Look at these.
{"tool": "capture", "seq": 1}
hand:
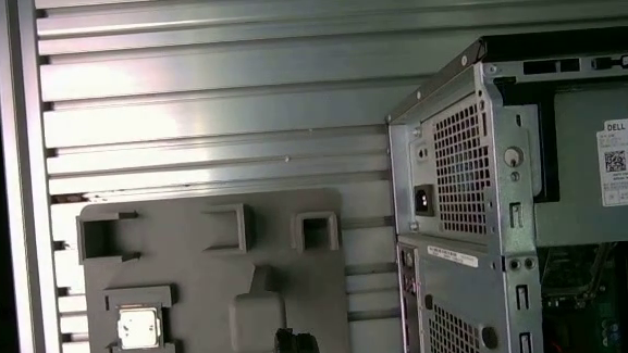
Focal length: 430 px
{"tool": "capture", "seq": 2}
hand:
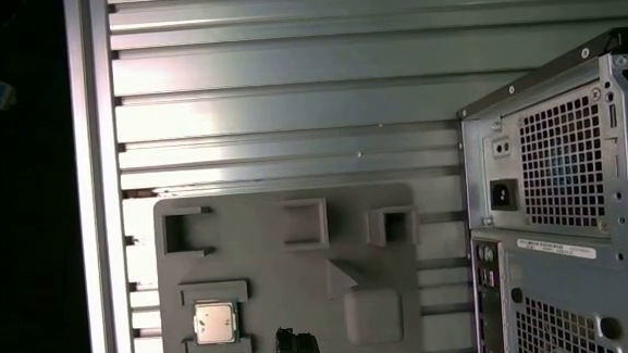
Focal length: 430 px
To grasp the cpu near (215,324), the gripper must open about 3.5 cm.
